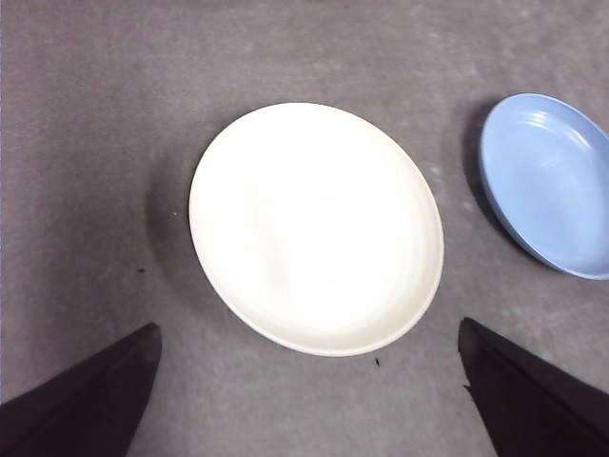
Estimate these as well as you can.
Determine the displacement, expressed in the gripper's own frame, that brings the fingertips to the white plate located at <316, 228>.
0.1 in right, 1.9 in down, 8.5 in forward

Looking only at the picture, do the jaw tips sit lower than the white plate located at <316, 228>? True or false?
true

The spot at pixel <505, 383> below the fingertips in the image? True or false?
true

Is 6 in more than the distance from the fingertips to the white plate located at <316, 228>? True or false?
false

